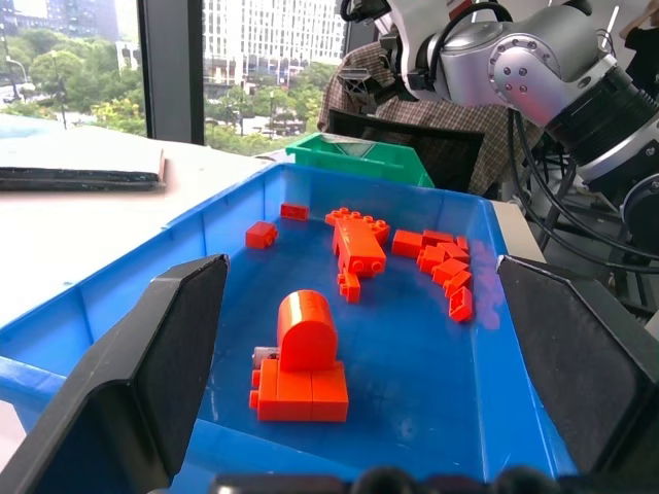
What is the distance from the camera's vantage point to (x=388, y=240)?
435 millimetres

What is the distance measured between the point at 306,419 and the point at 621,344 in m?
0.17

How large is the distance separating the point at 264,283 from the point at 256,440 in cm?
19.9

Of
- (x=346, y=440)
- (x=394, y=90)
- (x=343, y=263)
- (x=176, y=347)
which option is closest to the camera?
(x=176, y=347)

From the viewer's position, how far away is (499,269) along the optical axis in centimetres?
10.5

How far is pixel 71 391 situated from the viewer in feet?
0.19

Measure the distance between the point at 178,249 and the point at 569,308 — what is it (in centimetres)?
25.5

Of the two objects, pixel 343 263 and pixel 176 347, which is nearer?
pixel 176 347

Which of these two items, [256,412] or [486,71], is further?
[486,71]

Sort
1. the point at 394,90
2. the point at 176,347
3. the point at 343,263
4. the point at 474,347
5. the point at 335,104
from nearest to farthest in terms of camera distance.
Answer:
the point at 176,347 → the point at 474,347 → the point at 343,263 → the point at 394,90 → the point at 335,104

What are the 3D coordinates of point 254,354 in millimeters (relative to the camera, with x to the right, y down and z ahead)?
(-43, 58, 232)

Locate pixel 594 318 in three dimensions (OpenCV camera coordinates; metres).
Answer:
(0.044, 0.011, 0.069)

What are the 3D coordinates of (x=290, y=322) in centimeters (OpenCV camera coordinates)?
(-2.0, 3.7, 21.3)

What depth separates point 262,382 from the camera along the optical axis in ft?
0.69

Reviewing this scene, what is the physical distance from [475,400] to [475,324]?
6.9 centimetres

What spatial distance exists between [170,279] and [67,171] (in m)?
0.51

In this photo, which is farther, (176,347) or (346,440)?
(346,440)

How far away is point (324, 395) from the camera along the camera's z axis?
0.21m

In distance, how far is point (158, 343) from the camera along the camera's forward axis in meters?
0.07

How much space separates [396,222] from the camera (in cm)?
45.1

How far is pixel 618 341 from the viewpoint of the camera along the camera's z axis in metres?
0.06

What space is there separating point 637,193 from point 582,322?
263mm

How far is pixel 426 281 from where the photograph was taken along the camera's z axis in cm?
36.1
